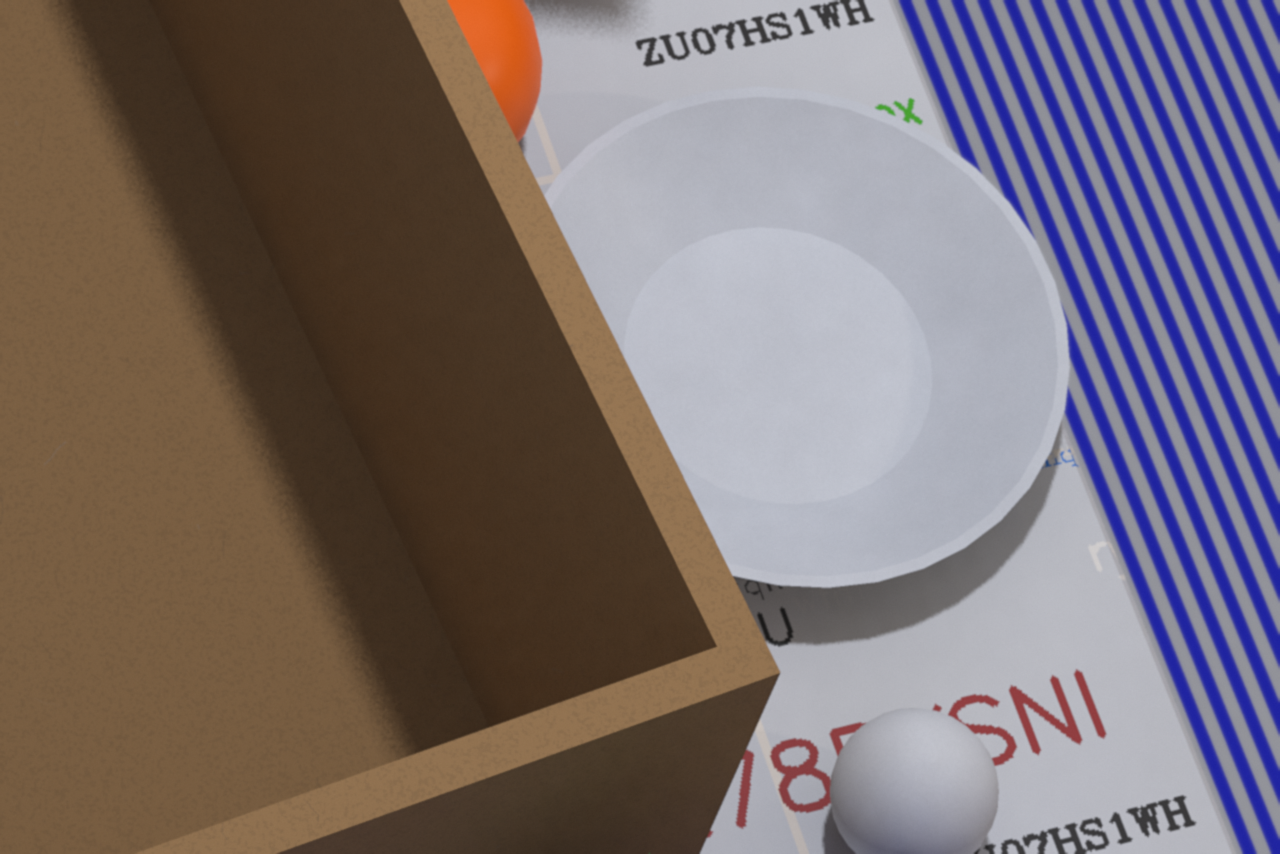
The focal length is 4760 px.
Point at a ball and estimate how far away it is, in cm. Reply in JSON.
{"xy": [914, 786], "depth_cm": 110.3}
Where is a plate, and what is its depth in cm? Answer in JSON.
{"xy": [822, 326], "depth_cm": 119.7}
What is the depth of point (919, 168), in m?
1.207
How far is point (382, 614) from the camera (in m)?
1.141
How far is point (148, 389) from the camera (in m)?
1.159
